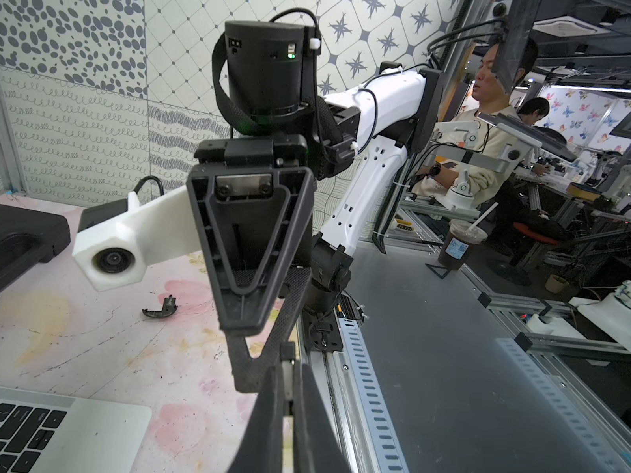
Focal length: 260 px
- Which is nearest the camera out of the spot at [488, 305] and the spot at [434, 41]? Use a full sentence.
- From the camera's viewpoint, the closer of the spot at [488, 305] and the spot at [434, 41] is the spot at [434, 41].
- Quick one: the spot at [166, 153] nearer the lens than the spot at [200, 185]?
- no
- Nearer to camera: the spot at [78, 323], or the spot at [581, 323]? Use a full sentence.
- Measured from the camera, the closer of the spot at [78, 323] and the spot at [581, 323] is the spot at [78, 323].
